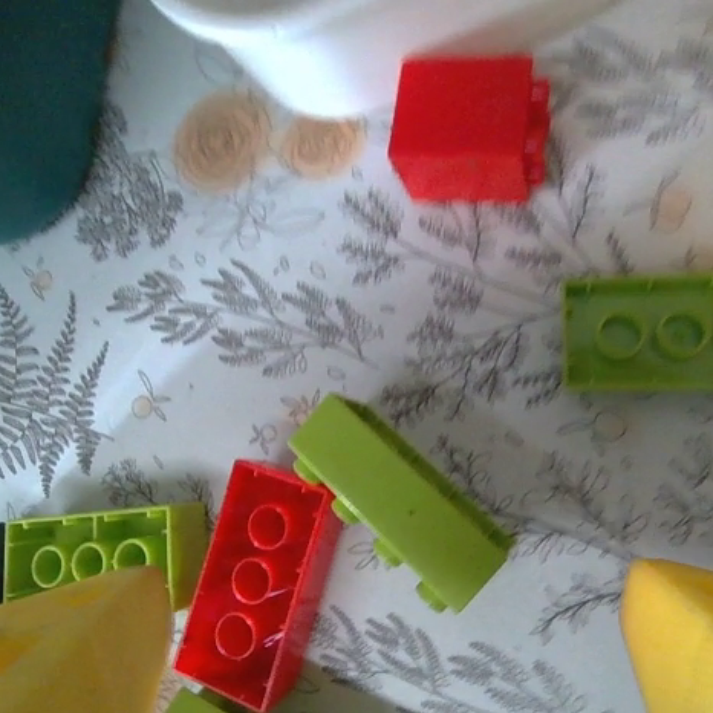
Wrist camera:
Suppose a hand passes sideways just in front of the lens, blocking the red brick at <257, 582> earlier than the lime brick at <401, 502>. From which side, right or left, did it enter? Left
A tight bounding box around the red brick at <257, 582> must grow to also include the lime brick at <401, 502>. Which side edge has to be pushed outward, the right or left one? Right
